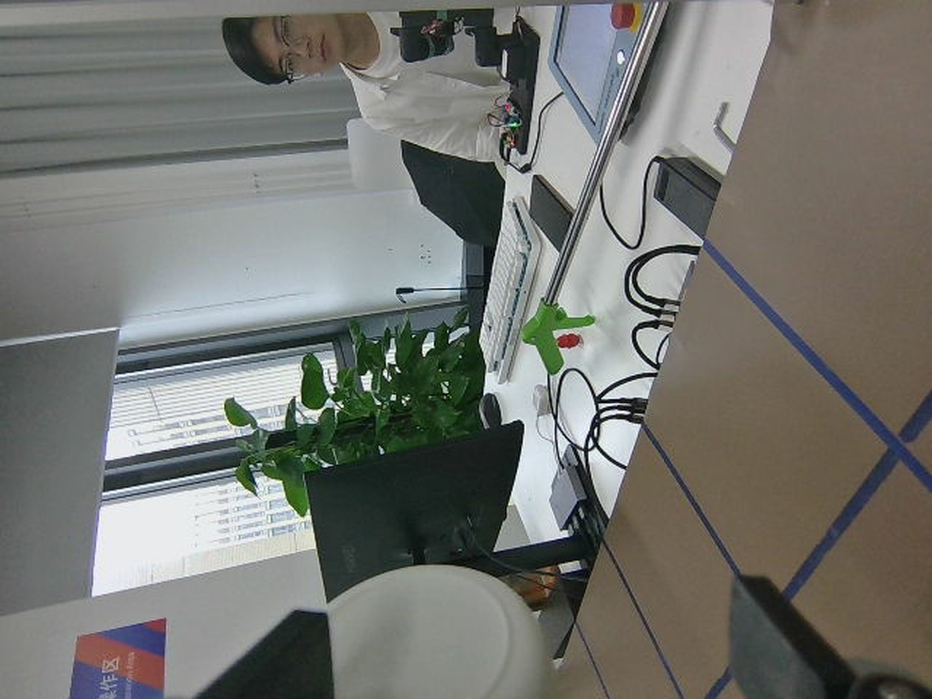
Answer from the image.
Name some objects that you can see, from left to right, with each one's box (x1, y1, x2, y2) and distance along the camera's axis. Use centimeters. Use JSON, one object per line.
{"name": "black computer monitor", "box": [306, 422, 523, 600], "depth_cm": 105.3}
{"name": "white round object", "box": [328, 565, 552, 699], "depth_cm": 14.6}
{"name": "white keyboard", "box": [479, 197, 542, 383], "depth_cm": 119.3}
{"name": "green plastic clamp", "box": [521, 299, 596, 374], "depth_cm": 97.8}
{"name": "black smartphone", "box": [529, 175, 574, 250], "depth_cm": 108.8}
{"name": "black power adapter", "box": [654, 157, 721, 237], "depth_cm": 69.3}

